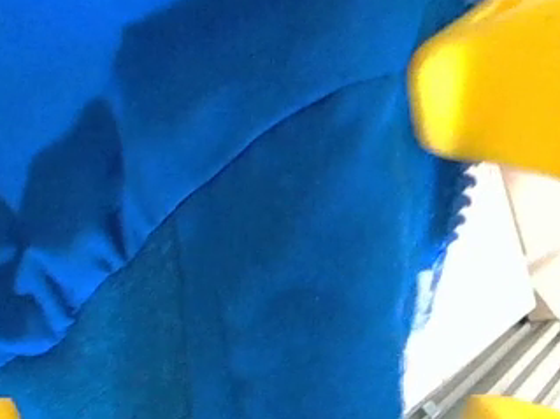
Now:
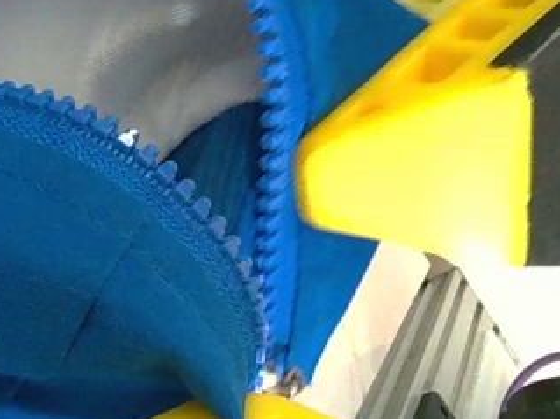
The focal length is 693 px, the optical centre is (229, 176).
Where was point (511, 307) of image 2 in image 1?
out of view
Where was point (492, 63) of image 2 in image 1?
moved
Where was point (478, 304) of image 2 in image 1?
out of view
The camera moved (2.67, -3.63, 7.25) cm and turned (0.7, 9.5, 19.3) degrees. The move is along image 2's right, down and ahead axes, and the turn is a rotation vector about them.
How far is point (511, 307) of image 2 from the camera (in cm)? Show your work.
Same point in image 1: out of view, so can't triangulate
Depth by eye ≈ 70.7 cm
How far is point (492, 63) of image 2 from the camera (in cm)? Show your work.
Same point in image 1: it moved, so can't triangulate
Depth by eye ≈ 11.1 cm
